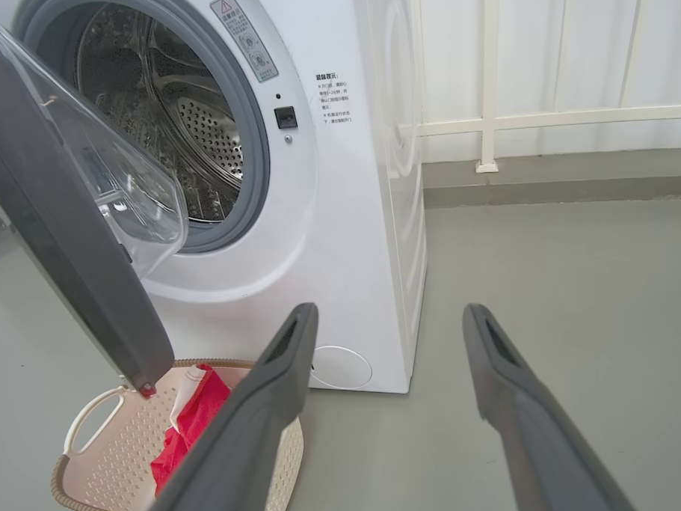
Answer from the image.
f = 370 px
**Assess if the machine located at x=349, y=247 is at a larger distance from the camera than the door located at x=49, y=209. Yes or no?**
Yes

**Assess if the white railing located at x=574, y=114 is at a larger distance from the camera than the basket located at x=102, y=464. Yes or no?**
Yes

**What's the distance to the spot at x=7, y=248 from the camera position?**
168.9 centimeters

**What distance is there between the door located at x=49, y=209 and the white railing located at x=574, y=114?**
131.4 centimeters

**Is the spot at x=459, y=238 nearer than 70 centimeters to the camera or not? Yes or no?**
No

